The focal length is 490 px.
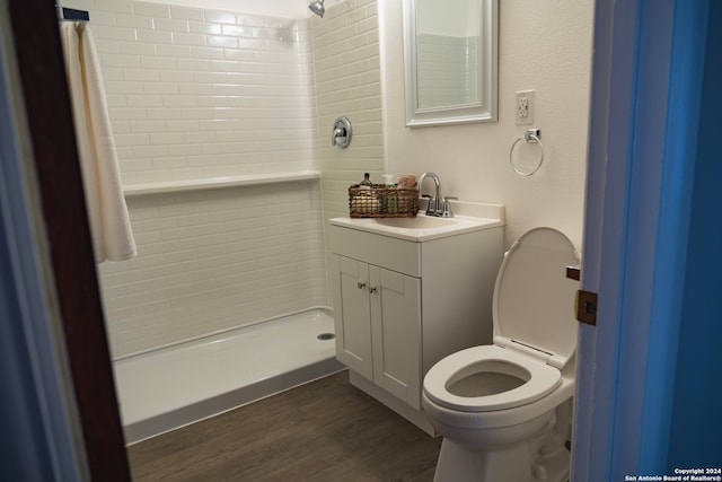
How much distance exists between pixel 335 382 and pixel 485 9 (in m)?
1.93

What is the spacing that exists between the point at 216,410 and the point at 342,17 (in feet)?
7.24

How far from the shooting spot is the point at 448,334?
204 centimetres

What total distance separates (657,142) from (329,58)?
2.47 meters

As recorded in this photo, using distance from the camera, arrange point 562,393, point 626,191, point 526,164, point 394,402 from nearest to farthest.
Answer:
point 626,191
point 562,393
point 526,164
point 394,402

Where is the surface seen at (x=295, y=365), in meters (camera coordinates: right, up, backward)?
(-0.36, -0.67, -2.64)

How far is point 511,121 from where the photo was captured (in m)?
1.98

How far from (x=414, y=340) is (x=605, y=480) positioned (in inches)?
43.7

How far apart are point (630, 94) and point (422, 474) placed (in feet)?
5.18

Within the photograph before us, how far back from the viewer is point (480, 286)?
82.8 inches

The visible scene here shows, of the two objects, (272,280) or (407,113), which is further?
(272,280)

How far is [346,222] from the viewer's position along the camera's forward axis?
2.28 metres

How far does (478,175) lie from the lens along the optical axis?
85.0 inches

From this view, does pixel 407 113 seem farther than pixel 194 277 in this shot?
No

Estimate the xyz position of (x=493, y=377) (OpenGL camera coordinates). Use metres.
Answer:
(0.51, -0.52, -1.86)

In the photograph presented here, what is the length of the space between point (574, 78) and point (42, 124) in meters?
1.74

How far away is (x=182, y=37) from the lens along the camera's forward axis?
272cm

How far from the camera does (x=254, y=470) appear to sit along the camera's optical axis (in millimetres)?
1926

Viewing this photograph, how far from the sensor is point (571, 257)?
166 centimetres

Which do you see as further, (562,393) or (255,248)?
(255,248)

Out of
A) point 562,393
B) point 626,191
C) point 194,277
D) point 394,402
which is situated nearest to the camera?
point 626,191

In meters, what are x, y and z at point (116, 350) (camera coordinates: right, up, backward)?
(-1.38, -0.62, -2.75)

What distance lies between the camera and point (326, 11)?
287 centimetres
